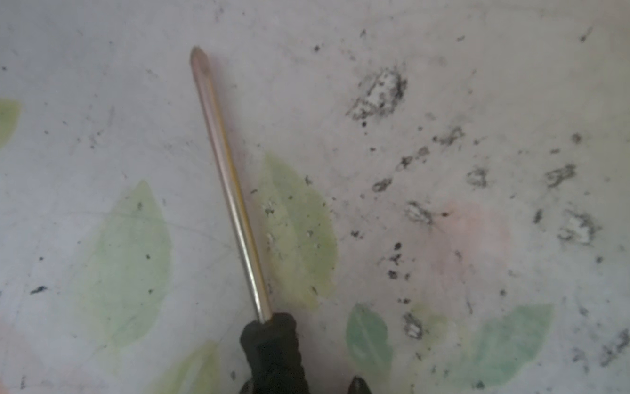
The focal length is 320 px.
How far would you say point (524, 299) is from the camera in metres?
0.096

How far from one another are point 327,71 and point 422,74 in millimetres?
28

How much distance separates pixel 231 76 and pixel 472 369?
109 mm

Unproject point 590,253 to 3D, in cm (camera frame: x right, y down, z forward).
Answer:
(8.3, 1.6, 9.6)

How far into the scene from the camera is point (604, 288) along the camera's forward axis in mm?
96

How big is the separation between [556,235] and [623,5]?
6.5 centimetres

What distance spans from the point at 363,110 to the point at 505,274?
6.3 centimetres

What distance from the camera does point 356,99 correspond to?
0.312 ft

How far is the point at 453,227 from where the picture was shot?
3.75 inches

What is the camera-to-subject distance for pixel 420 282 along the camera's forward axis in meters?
0.095

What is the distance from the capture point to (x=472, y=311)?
0.095m

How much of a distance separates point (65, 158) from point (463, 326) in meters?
0.128

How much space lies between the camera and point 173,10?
0.094 meters

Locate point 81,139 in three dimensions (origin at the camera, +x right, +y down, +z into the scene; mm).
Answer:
(-69, -15, 93)

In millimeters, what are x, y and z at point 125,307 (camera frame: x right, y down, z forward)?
(-57, 31, 92)

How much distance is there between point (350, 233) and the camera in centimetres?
9.5

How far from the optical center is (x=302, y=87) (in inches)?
3.73

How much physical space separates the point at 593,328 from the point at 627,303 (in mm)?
12
